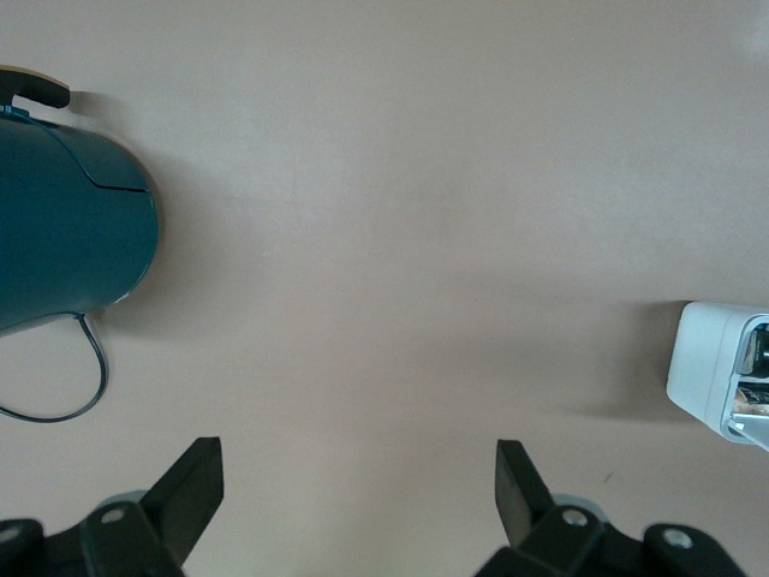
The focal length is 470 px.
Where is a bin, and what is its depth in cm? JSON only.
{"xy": [703, 374], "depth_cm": 55.2}
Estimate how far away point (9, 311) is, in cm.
38.8
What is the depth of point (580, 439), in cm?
65.1
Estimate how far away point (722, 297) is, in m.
0.62
